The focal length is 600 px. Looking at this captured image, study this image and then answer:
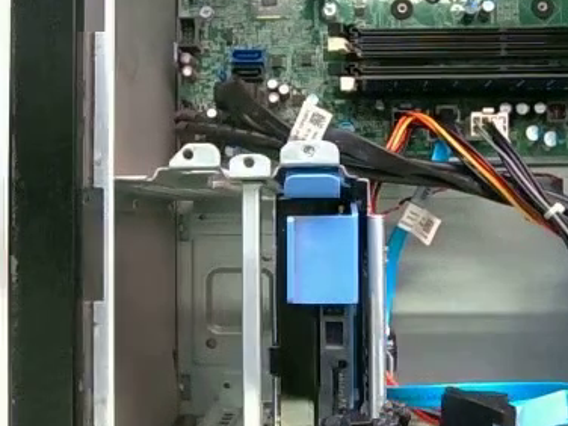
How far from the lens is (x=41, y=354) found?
0.544ft

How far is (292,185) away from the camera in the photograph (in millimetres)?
173

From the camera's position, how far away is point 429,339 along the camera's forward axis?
1.071 feet

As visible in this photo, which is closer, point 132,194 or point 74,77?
point 74,77

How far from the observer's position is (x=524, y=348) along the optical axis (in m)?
0.32

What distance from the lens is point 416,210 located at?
0.903 feet

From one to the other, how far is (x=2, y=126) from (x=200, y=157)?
0.23 m

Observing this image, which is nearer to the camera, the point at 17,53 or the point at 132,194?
the point at 17,53

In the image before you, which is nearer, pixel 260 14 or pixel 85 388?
pixel 85 388

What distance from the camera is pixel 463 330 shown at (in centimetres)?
32.5

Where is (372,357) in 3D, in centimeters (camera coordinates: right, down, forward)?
(2.8, 4.5, 18.4)

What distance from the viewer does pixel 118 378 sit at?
0.760 ft

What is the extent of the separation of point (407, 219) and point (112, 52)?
0.16 meters

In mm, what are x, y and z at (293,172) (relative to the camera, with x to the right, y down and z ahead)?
(3, -12, 178)

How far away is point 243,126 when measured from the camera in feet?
0.91

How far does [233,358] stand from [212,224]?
0.07 metres

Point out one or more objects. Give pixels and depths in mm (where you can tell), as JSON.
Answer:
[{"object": "disk", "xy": [324, 293], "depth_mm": 176}, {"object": "blue cable", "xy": [508, 410]}]

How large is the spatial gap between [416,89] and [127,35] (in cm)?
14.3
